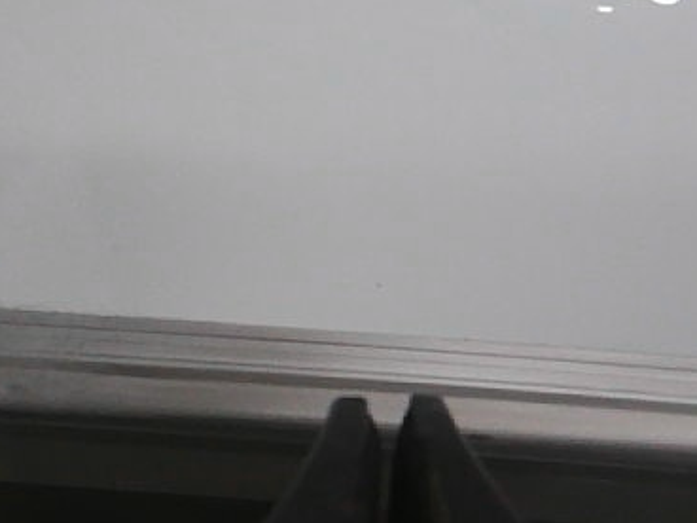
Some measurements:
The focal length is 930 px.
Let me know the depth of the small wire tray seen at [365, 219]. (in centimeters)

There isn't a small wire tray in this view.

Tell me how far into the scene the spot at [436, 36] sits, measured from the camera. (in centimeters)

19.2 cm

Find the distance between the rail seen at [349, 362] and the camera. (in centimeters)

18.7 cm

